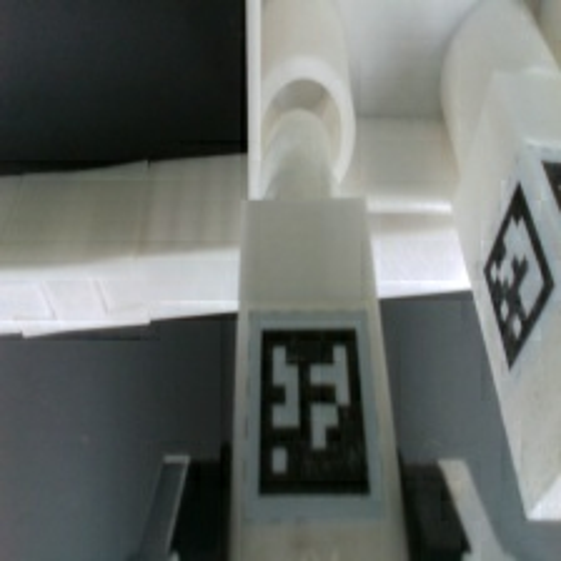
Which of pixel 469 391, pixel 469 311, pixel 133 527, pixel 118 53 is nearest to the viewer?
pixel 118 53

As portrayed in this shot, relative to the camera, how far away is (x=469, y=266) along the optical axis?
0.423 ft

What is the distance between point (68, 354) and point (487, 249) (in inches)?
7.98

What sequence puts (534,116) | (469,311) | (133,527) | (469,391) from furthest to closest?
(133,527) > (469,391) > (469,311) > (534,116)

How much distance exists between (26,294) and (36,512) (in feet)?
0.652

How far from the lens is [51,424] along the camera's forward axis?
24.4cm

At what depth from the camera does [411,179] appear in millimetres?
143

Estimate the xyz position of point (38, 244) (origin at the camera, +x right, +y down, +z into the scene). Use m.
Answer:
(-0.091, -0.007, 0.147)

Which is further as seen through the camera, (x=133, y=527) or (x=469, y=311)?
(x=133, y=527)

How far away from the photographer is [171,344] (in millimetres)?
213

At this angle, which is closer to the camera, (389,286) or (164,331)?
(389,286)

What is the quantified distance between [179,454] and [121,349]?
7.1 cm

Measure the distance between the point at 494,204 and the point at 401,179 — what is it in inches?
1.38

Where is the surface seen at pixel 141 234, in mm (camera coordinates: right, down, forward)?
(-53, -9, 148)

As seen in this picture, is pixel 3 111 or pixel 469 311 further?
pixel 469 311

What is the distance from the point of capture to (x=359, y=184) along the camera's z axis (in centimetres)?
14.4

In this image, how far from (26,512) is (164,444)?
0.127 m

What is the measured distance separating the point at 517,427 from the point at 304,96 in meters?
0.080

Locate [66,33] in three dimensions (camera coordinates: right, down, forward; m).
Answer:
(-0.074, -0.046, 0.135)

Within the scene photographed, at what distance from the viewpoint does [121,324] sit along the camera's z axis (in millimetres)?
156

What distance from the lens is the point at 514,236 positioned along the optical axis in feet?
0.345

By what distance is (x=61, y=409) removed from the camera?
23.8cm

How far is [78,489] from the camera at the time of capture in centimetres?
28.3
